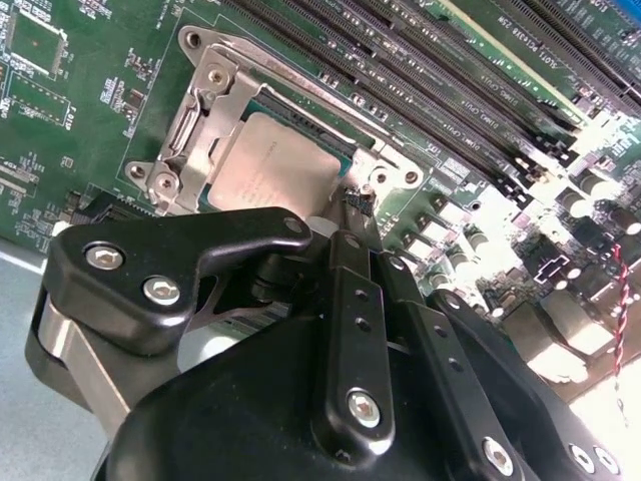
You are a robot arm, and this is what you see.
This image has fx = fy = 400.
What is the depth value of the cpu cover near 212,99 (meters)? 0.139
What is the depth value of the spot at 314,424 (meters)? 0.065
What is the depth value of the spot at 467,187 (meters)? 0.163
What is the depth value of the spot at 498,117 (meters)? 0.144
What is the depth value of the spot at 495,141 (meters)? 0.150
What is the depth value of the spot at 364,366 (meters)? 0.074
